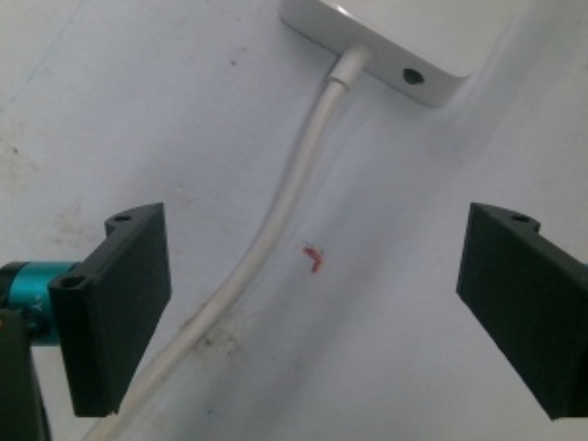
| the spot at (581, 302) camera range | 3 inches |
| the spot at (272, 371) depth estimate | 7 inches |
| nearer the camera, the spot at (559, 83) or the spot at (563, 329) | The spot at (563, 329) |
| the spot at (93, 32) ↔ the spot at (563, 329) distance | 8 inches |
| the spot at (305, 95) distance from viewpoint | 7 inches |
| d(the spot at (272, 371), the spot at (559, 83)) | 7 inches |
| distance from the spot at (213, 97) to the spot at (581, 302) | 6 inches |
